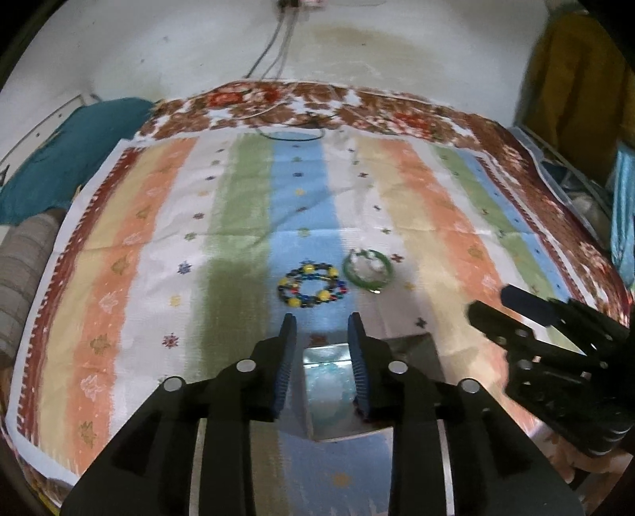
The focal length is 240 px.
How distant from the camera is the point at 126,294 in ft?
0.901

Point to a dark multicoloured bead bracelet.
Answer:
(314, 285)

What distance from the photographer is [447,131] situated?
0.751 metres

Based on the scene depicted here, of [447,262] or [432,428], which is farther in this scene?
[447,262]

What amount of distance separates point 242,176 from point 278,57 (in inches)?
23.87

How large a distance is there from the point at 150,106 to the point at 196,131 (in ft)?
1.058

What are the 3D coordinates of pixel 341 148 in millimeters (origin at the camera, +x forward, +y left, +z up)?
(573, -49, 287)

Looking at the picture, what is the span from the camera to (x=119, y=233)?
34.1 cm

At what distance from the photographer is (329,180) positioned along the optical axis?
0.487m

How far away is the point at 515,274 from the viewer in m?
0.394

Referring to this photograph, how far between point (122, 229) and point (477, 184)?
90.0 centimetres

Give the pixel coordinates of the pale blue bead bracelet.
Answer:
(330,391)

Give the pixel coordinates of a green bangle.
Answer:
(368, 269)

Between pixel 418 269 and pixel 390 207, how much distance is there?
14.5 centimetres

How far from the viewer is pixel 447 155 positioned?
666 millimetres

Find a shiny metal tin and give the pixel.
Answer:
[413,349]

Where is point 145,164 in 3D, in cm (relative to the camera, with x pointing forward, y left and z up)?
(48.0, 46.2, 25.6)

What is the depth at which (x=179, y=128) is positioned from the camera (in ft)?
1.934

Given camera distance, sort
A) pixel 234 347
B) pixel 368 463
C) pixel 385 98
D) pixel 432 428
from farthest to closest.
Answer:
1. pixel 385 98
2. pixel 234 347
3. pixel 368 463
4. pixel 432 428

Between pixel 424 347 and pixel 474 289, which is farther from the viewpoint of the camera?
pixel 474 289

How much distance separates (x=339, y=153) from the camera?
0.559 metres
